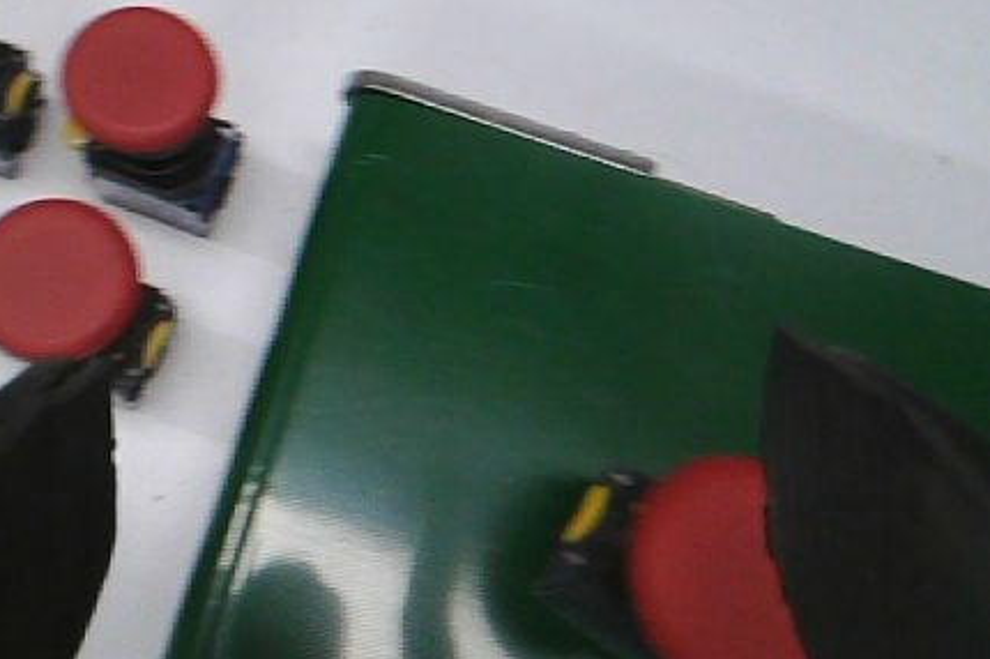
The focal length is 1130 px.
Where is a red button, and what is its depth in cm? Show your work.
Position in the image: (141, 79)
Edge pixels: (63, 79), (217, 79)
Size in the image = 217 − 63 = 154 px
Actual size ≈ 3.6 cm
Distance from the camera = focal length × actual size / size in the image = 1130 × 3.6 / 154 = 26.4 cm
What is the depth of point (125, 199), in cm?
32.3
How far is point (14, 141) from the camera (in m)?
0.318
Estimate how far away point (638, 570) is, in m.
0.194
